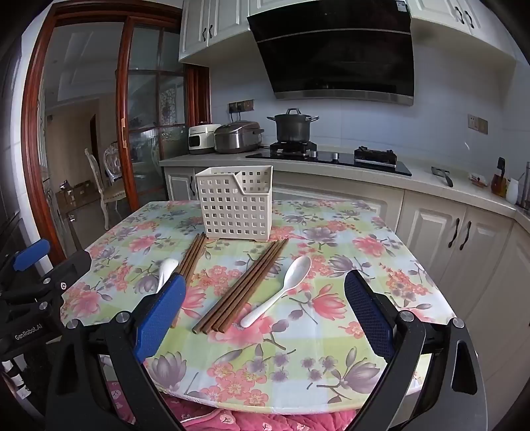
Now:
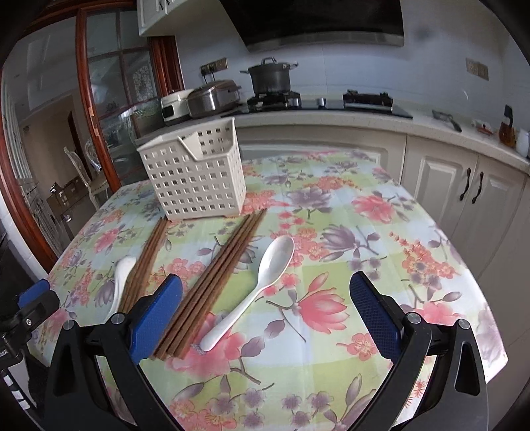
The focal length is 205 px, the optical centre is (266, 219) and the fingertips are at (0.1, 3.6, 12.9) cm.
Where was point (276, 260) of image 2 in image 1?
[297, 272]
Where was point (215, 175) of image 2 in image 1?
[255, 208]
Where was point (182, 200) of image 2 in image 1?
[223, 223]
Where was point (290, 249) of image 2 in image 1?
[308, 266]
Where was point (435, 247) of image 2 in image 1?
[413, 274]
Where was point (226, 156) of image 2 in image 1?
[267, 195]
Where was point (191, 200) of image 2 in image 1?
[231, 224]
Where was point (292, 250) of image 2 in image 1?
[309, 267]
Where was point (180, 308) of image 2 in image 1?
[223, 298]
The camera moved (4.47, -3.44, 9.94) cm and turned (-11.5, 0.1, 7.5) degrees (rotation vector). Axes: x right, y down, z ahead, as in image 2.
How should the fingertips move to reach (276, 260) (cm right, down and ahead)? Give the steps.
Match in image 1: (297, 272)
Lens distortion: small
With the camera's turn undone = (297, 272) rotated by (11.5, -0.1, -7.5) degrees = (300, 226)
Shift in y = 226 - 260 = -34 px
Pixels from centre = 226 - 219 = 7 px
Depth = (focal length · move down - pixels from centre · move ahead) / shift = (205 · (-3.44) - 7 · 9.94) / (-34) = (-705.2 - 69.58) / (-34) = -774.78 / (-34) = 22.8 cm
Right of the camera ≈ 1.2 cm
Down from the camera ≈ 4.7 cm
From the fingertips = (right, down, depth) - fingertips = (1.2, 4.7, 22.8) - (0.1, 3.6, 12.9) = (1.1, 1.1, 9.9) cm
Between the fingers? no
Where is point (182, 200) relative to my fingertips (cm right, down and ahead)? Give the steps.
Match in image 1: (223, 223)
Lens distortion: too large to triangulate
Depth by eye ≈ 32.2 cm
Right of the camera ≈ -14.0 cm
Down from the camera ≈ -3.1 cm
From the fingertips = (right, down, depth) - fingertips = (-14.0, -3.1, 32.2) - (0.1, 3.6, 12.9) = (-14.1, -6.7, 19.3) cm
Between the fingers? no
